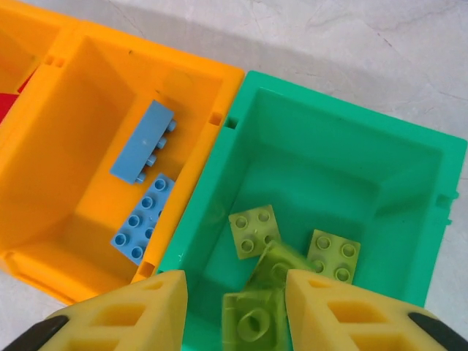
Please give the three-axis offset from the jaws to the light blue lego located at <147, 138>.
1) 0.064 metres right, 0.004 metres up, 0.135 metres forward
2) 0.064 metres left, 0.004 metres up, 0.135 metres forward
2)
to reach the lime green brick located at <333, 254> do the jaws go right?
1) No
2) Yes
2)
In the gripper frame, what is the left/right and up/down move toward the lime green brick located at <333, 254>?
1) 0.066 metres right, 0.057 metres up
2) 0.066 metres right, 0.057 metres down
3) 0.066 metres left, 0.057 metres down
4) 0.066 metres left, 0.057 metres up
2)
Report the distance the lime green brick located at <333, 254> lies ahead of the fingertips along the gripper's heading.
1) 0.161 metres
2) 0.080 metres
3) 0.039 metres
2)
